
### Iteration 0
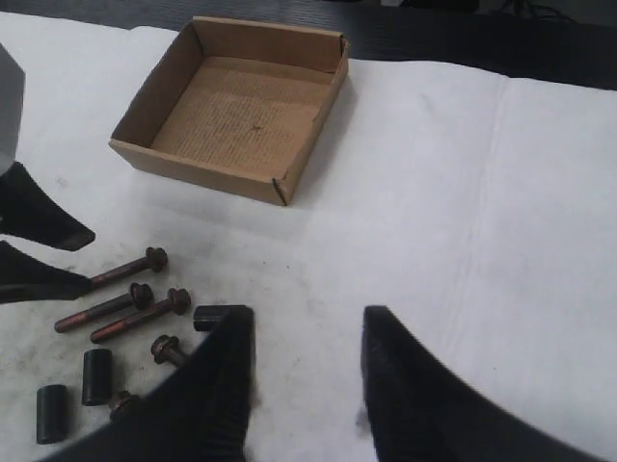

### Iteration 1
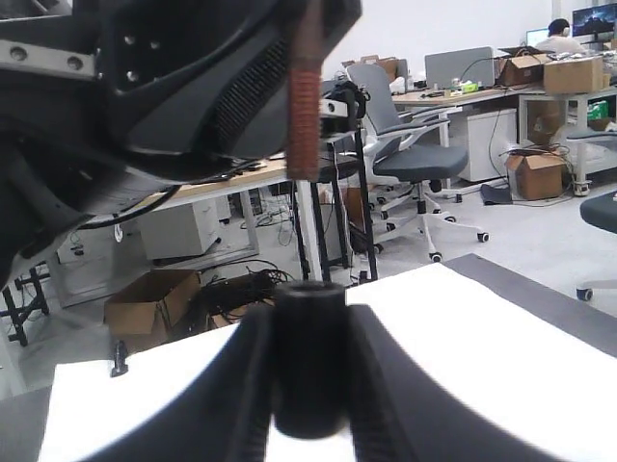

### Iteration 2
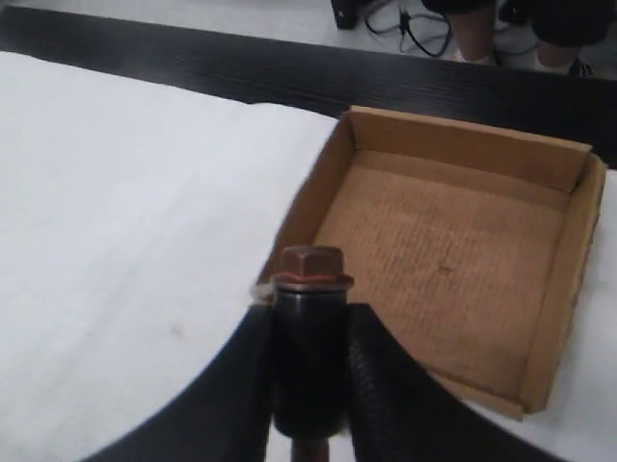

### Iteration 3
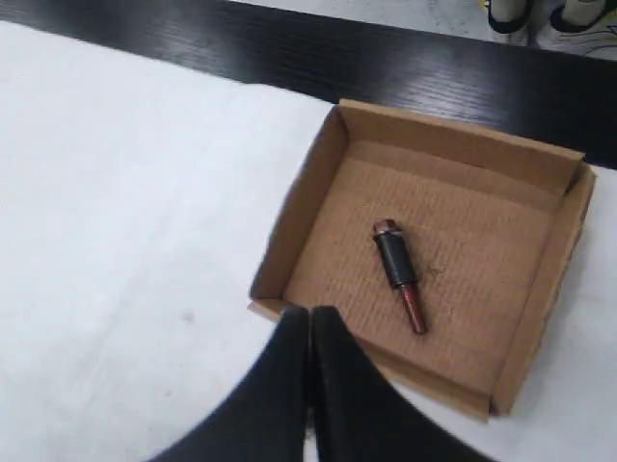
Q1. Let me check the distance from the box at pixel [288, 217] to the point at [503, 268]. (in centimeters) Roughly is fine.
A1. 14 cm

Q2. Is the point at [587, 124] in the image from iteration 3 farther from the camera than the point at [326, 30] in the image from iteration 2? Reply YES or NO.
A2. NO

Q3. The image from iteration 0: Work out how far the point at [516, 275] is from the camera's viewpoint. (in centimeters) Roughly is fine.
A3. 31 cm

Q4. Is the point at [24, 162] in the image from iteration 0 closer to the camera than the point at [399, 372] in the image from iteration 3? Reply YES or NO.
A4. NO

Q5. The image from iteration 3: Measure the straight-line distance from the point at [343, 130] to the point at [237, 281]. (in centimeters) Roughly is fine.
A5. 13 cm

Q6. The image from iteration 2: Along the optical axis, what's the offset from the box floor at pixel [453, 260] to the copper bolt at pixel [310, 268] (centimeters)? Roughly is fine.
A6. -17 cm

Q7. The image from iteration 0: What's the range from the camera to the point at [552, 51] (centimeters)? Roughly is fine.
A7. 40 cm

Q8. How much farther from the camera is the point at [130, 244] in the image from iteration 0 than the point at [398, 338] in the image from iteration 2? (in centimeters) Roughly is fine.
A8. 11 cm

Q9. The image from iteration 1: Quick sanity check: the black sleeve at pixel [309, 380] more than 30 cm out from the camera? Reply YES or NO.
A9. NO

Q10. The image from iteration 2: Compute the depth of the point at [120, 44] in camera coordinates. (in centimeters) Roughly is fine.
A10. 47 cm

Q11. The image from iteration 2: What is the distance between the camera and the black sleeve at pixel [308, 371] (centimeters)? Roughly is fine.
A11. 10 cm

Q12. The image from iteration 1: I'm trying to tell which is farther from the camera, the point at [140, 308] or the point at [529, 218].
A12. the point at [529, 218]

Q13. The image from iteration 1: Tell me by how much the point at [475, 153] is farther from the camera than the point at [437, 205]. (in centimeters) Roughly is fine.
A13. 46 cm

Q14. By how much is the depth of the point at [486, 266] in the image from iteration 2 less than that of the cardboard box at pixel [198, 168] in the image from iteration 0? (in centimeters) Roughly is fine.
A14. 9 cm

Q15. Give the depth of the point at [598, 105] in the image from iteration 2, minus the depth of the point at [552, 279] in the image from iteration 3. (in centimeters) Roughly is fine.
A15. 6 cm

